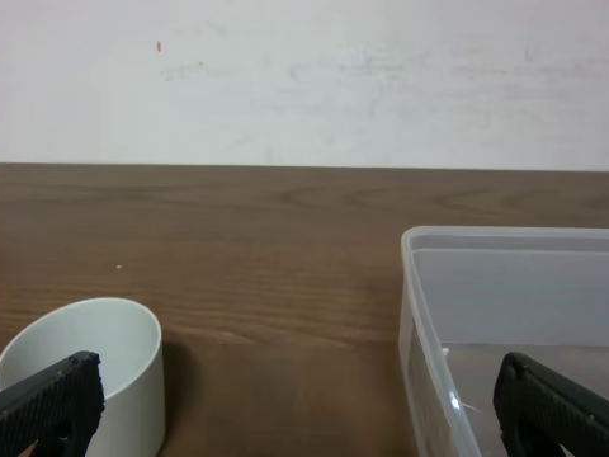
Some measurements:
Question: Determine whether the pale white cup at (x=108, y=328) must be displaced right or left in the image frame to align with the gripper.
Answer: right

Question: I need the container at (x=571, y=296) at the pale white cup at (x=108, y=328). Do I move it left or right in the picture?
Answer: left

